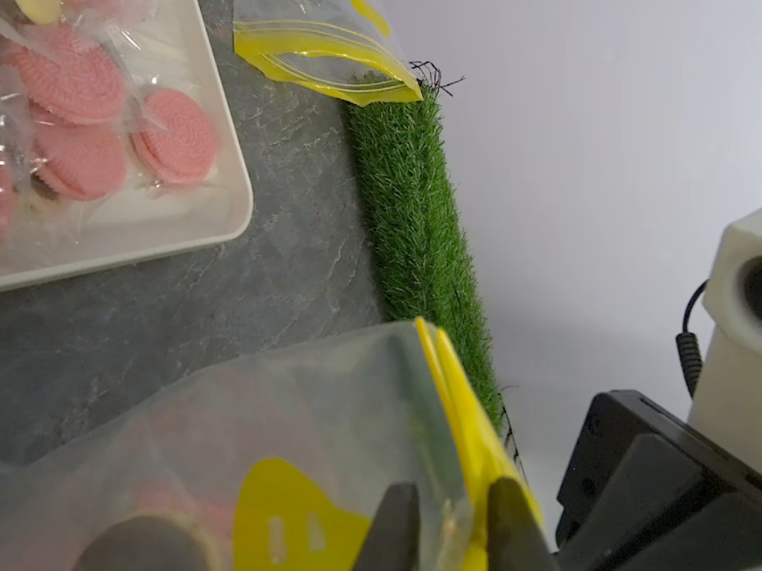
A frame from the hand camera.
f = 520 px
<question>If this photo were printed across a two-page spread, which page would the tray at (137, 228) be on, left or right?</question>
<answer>left</answer>
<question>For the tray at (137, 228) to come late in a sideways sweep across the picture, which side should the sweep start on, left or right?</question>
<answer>right</answer>
